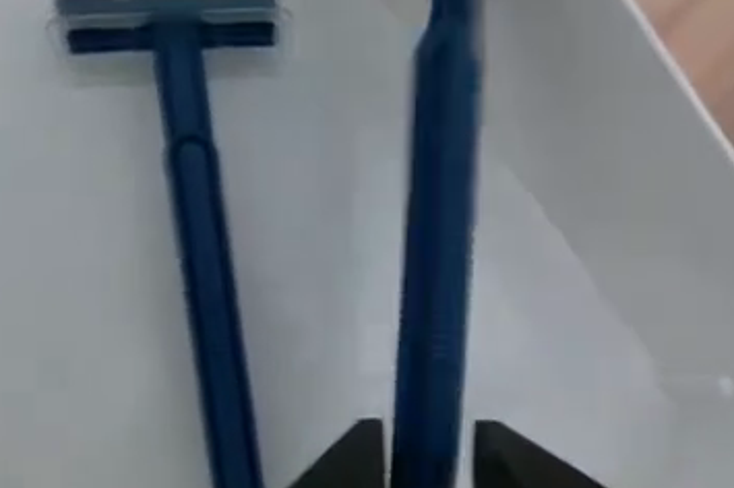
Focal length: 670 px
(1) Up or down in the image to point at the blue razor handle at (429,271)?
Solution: Up, in its own frame.
